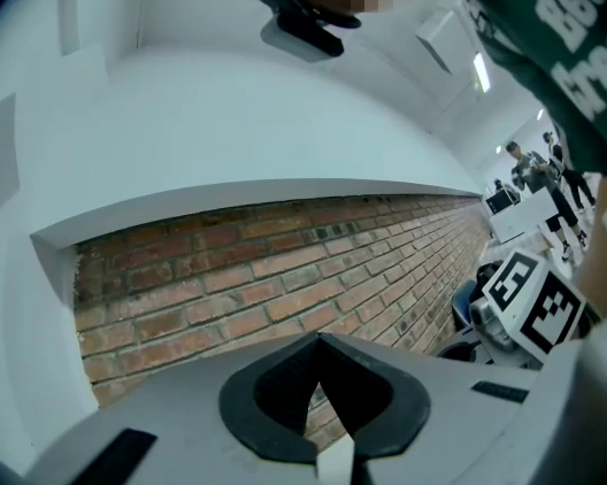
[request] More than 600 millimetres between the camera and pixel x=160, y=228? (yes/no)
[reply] No
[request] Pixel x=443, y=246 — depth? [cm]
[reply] 87
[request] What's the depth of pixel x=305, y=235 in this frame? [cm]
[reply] 53
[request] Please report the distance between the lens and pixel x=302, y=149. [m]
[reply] 0.50
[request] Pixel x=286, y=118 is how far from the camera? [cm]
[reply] 57
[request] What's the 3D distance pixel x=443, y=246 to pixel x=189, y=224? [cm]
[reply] 123
